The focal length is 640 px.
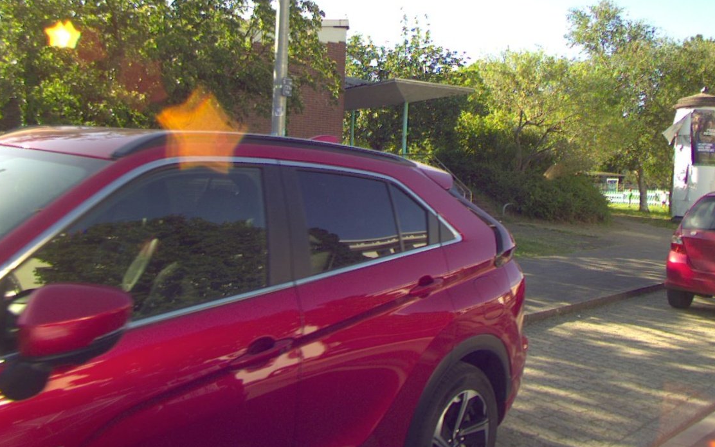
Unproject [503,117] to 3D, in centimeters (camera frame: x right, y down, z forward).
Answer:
(490, -348, 2201)

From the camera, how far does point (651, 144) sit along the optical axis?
27124mm

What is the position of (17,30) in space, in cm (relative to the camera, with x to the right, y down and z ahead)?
(-552, -300, 980)

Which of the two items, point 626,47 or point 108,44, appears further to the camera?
point 626,47

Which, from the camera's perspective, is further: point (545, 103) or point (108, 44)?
point (545, 103)

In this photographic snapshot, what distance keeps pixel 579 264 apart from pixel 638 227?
30.8ft

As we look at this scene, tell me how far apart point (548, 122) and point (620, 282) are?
11.5 metres

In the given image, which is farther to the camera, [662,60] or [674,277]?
[662,60]

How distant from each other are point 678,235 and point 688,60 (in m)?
20.7

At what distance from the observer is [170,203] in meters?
1.90

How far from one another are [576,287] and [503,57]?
11.9 m

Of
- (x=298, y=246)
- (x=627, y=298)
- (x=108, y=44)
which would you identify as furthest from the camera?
(x=108, y=44)

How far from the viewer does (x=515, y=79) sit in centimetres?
1927

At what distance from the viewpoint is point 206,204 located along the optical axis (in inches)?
76.5

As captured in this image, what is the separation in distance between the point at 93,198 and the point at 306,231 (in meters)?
1.81

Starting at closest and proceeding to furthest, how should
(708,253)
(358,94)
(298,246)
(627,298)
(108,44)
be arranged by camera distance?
(298,246)
(708,253)
(627,298)
(108,44)
(358,94)

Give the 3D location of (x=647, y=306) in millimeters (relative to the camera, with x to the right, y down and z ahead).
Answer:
(3491, 955, 8151)

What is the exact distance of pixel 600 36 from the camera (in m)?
29.1

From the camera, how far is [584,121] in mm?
18415

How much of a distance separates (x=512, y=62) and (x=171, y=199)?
17855 mm

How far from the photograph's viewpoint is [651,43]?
27.1 meters

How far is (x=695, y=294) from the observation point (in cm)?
856

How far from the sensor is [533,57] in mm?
18436
